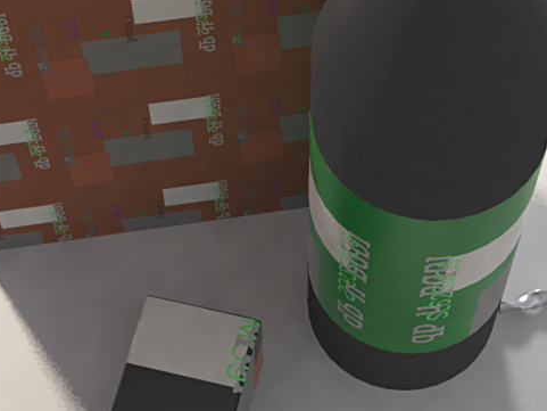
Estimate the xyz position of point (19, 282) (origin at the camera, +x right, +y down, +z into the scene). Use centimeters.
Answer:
(-10.3, 3.1, 62.8)

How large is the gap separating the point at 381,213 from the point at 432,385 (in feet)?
0.488

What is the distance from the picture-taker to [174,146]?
57.9cm

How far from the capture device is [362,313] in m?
0.549

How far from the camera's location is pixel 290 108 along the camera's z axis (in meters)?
0.567

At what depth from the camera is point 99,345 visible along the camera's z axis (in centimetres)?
61.5

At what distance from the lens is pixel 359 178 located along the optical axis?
18.26 inches

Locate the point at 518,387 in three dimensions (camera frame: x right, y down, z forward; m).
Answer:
(0.096, 0.071, 0.605)

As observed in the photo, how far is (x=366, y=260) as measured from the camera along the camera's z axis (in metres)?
0.509

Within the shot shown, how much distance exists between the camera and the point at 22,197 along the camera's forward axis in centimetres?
59.7

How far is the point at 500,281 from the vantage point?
1.798 ft

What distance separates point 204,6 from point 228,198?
0.137 m

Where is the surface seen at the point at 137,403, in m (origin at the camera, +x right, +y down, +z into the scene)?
(-0.049, 0.072, 0.559)

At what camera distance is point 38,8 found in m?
0.489
